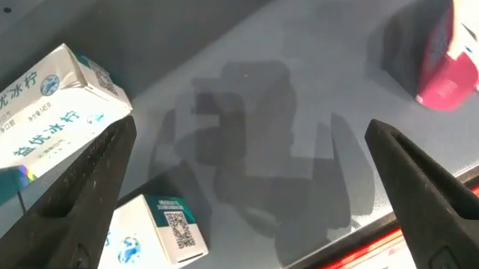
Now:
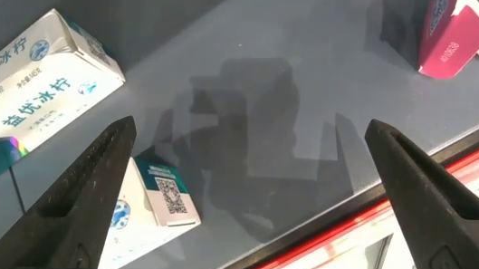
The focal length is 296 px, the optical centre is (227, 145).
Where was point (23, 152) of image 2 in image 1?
[32, 178]
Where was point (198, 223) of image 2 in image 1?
[206, 253]
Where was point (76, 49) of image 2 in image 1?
[86, 84]
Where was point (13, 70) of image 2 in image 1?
[24, 104]
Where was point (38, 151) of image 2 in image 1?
[46, 177]
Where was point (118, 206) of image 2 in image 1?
[129, 242]
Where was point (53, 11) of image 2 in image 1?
[63, 46]
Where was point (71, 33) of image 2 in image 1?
[80, 67]
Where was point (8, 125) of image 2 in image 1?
[18, 155]
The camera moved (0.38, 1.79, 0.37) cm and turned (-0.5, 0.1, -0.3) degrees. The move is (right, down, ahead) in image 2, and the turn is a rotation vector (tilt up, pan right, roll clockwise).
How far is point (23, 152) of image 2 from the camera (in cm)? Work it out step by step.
Same point in image 1: (32, 178)
Lens distortion: small
Without the rotation = (32, 178) rotated by (0.5, -0.1, 0.3) degrees = (31, 174)
Parallax in y = 174 - 152 = 22 px
Pixels from centre = 174 - 145 = 29 px
Depth = (focal length · move down - pixels from centre · move ahead) / parallax = (296 · 1.79 - 29 · 0.37) / 22 = (529.84 - 10.73) / 22 = 519.11 / 22 = 23.6 cm
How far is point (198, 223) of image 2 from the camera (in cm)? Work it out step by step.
Same point in image 1: (206, 253)
Lens distortion: small
Without the rotation = (206, 253) rotated by (0.5, -0.1, 0.3) degrees = (205, 250)
Parallax in y = 250 - 223 = 27 px
Pixels from centre = 250 - 145 = 105 px
Depth = (focal length · move down - pixels from centre · move ahead) / parallax = (296 · 1.79 - 105 · 0.37) / 27 = (529.84 - 38.85) / 27 = 490.99 / 27 = 18.2 cm
